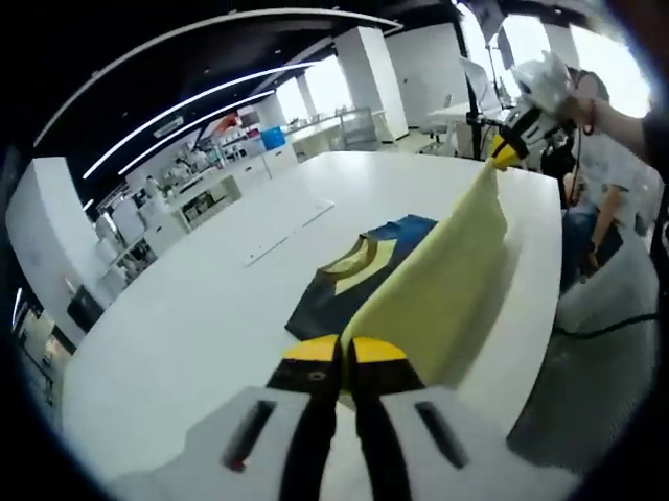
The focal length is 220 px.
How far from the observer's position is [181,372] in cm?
28.4

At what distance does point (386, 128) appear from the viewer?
11.455ft

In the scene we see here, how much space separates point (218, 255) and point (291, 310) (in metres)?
0.391

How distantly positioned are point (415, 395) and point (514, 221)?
0.454m

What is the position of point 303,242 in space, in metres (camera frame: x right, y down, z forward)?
(-0.093, -0.009, 0.516)

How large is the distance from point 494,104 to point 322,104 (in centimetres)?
531.0

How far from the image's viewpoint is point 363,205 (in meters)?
0.579

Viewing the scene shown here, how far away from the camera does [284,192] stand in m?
0.865

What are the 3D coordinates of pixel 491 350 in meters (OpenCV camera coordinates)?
(0.181, 0.127, 0.203)

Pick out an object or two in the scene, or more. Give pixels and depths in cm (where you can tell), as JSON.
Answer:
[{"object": "white table", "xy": [188, 324], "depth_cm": 38.9}, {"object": "long white power strip", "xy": [291, 232], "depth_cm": 57.0}, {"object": "yellow collar", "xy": [361, 258], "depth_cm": 40.6}, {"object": "yellow shirt", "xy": [439, 287]}, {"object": "grey mesh chair", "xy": [585, 407]}]

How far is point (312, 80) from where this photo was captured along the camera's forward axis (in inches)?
181.29

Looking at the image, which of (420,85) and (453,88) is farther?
(420,85)

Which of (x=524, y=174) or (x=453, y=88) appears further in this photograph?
(x=453, y=88)

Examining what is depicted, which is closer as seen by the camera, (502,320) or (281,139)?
(502,320)

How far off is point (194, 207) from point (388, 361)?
187.71 inches

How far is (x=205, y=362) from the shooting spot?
297mm

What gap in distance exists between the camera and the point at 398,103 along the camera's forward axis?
3791 mm

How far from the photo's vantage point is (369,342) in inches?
4.08
